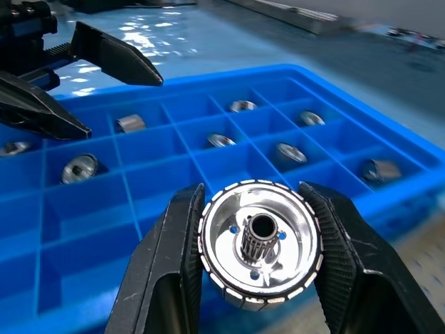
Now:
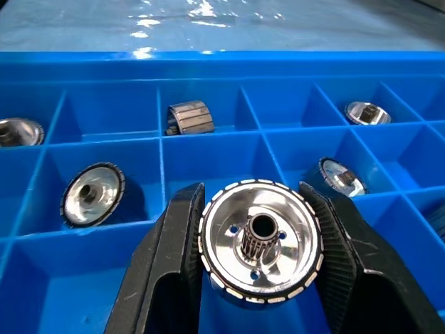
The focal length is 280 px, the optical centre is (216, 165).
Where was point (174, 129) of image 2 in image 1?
[121, 132]
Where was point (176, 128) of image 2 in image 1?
[122, 131]
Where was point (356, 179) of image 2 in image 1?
[232, 143]
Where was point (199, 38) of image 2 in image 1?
hidden
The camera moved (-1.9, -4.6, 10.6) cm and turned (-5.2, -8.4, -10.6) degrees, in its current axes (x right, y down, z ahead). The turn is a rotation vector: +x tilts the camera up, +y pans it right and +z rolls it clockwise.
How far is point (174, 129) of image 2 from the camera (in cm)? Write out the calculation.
Match in image 1: (121, 132)
Lens distortion: small
Without the rotation = (121, 132) rotated by (5.2, 8.4, 10.6) degrees = (173, 95)
Parallax in y = 95 - 129 = -34 px
Pixels from centre = 95 - 165 = -70 px
Depth = (focal length × move down - pixels from centre × move ahead) / parallax = (280 × (-4.6) - (-70) × 10.6) / (-34) = (-1288 - (-742)) / (-34) = -546 / (-34) = 16.1 cm
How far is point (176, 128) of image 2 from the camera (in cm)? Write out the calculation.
Match in image 1: (122, 131)
Lens distortion: small
Without the rotation = (122, 131) rotated by (5.2, 8.4, 10.6) degrees = (174, 94)
Parallax in y = 94 - 128 = -34 px
Pixels from centre = 94 - 165 = -71 px
Depth = (focal length × move down - pixels from centre × move ahead) / parallax = (280 × (-4.6) - (-71) × 10.6) / (-34) = (-1288 - (-752.6)) / (-34) = -535.4 / (-34) = 15.7 cm
